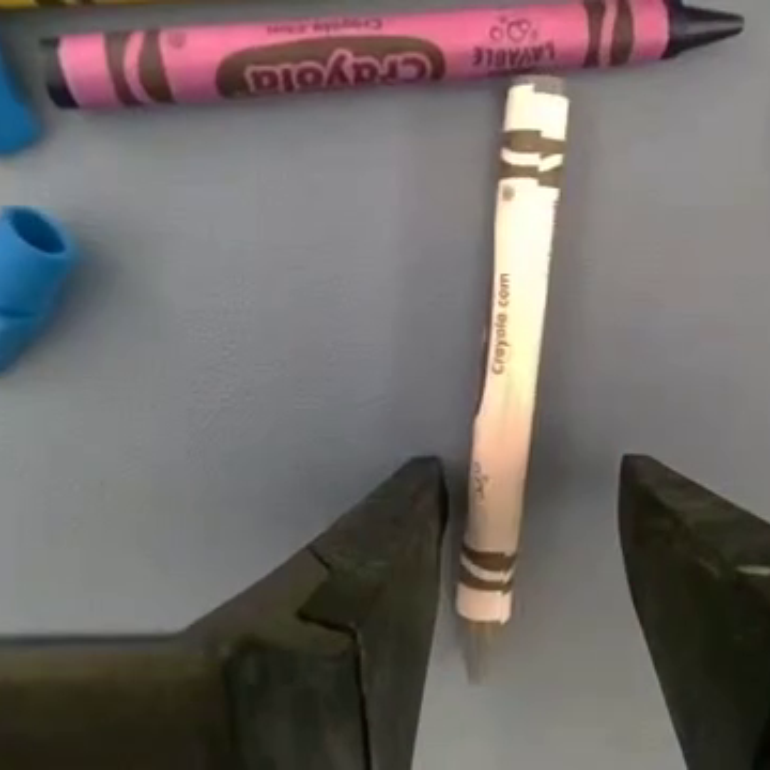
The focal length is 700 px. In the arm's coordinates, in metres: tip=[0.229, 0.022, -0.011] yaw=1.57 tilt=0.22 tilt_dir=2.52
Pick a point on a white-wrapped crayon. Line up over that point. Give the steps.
White-wrapped crayon: at (503, 341)
Going straight down, the gripper lands at: (525, 501)
Error right in the picture ~ -0.005 m
Error up in the picture ~ 0.026 m
Picture right, in the arm's axes = (cos(yaw), sin(yaw)) = (cos(1.57), sin(1.57)) = (0.001, 1.000)
Picture up, in the arm's axes = (-sin(yaw), cos(yaw)) = (-1.000, 0.001)
Move = error right * picture right + error up * picture up = -0.005 * (0.001, 1.000) + 0.026 * (-1.000, 0.001) = (-0.026, -0.005) m
New position = tip + move = (0.229, 0.022) + (-0.026, -0.005) = (0.203, 0.017) m
Length of the move = sqrt((-0.026)**2 + (-0.005)**2) = 0.026 m
Lined up before moving (within 0.02 m)? 0.026 >= 0.02, so no
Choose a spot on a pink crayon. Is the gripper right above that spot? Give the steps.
Pink crayon: at (375, 52)
Going straight down, the gripper lands at: (525, 501)
Error right in the picture ~ -0.022 m
Error up in the picture ~ 0.063 m
Picture right, in the arm's axes = (cos(yaw), sin(yaw)) = (cos(1.57), sin(1.57)) = (0.001, 1.000)
Picture up, in the arm's axes = (-sin(yaw), cos(yaw)) = (-1.000, 0.001)
Move = error right * picture right + error up * picture up = -0.022 * (0.001, 1.000) + 0.063 * (-1.000, 0.001) = (-0.063, -0.022) m
New position = tip + move = (0.229, 0.022) + (-0.063, -0.022) = (0.166, 0.000) m
Length of the move = sqrt((-0.063)**2 + (-0.022)**2) = 0.067 m
Lined up (within 0.02 m)? 0.067 >= 0.02, so no
